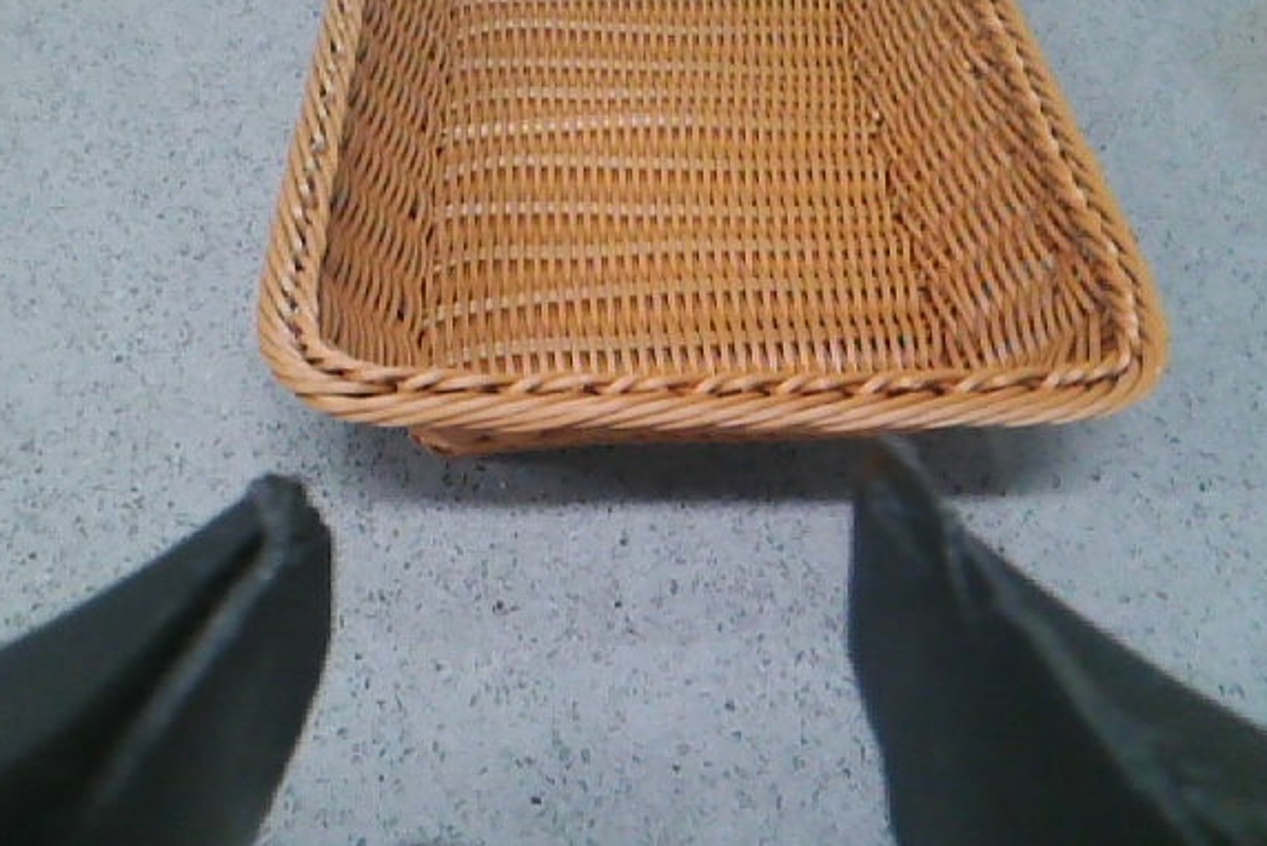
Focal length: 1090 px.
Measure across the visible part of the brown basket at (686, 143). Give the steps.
Actual size ~ 24.1 cm
Opposite edges: (296, 142), (1081, 142)
Apparent size = 1081 - 296 = 785 px
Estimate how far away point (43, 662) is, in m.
0.07
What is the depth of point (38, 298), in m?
0.37
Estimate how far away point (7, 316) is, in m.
0.36
